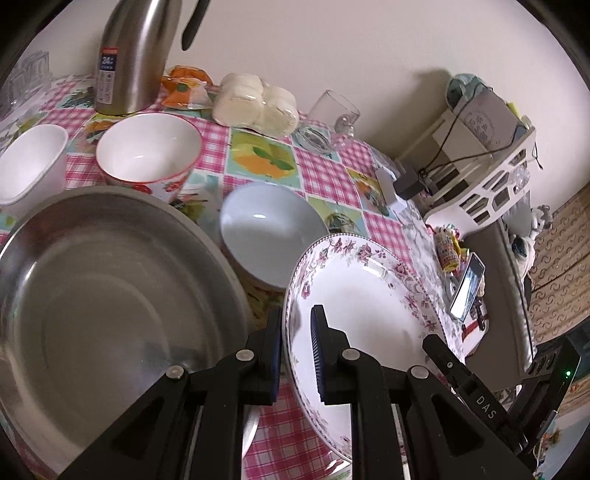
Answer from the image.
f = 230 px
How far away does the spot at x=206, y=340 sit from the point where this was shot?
150 mm
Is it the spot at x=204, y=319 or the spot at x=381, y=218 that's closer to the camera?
The spot at x=204, y=319
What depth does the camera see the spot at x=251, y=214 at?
229 mm
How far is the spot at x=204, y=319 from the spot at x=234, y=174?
202 mm
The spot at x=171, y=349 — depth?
138 mm
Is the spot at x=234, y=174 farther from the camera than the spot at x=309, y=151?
No
